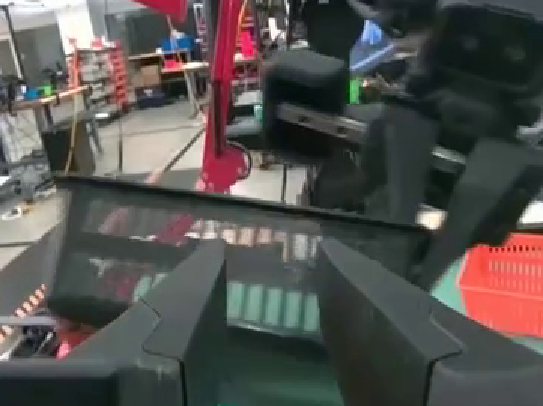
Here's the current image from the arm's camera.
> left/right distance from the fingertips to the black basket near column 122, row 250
The left/right gap between the gripper fingers and the black basket near column 122, row 250 measures 5.0 cm to the left.
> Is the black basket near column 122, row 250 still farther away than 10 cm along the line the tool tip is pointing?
No
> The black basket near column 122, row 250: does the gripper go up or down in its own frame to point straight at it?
For pointing at the black basket near column 122, row 250, the required vertical shift in the tool frame is down.
